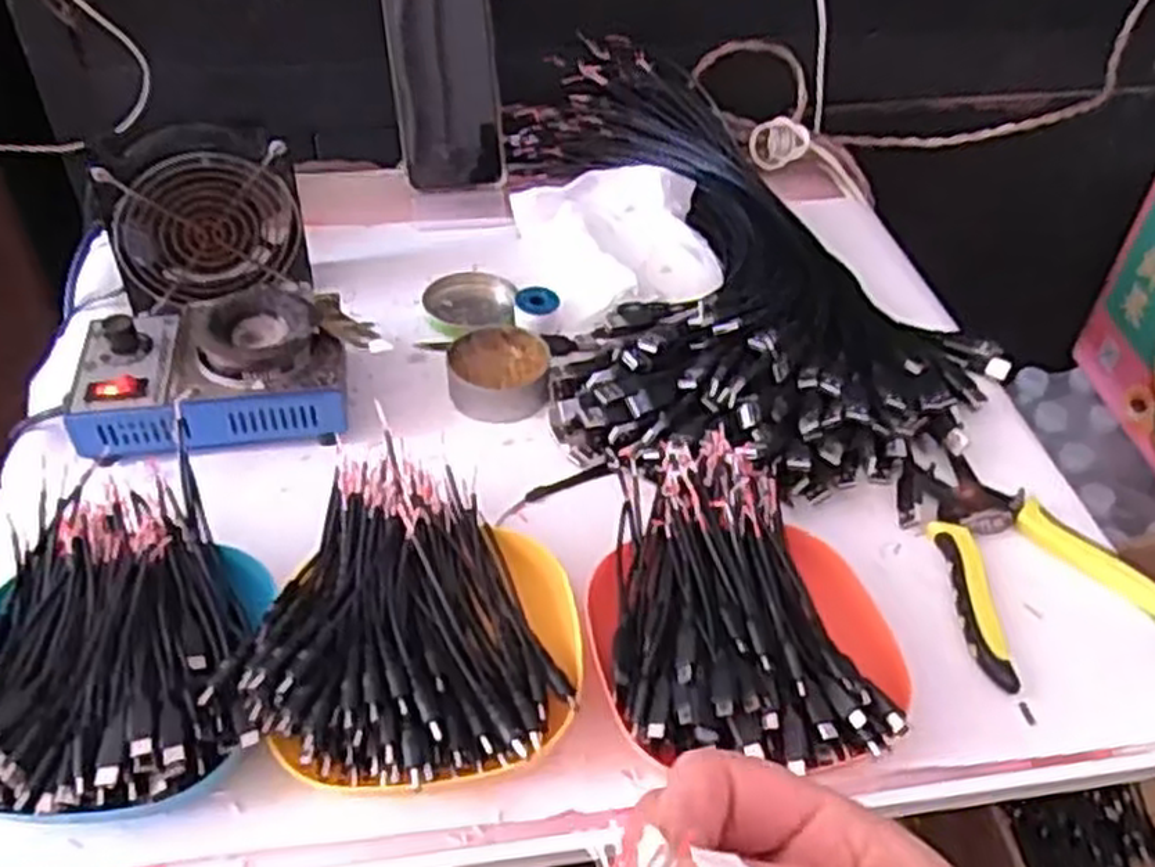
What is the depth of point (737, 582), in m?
0.457
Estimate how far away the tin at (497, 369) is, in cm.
62.2
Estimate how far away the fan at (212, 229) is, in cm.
65.5
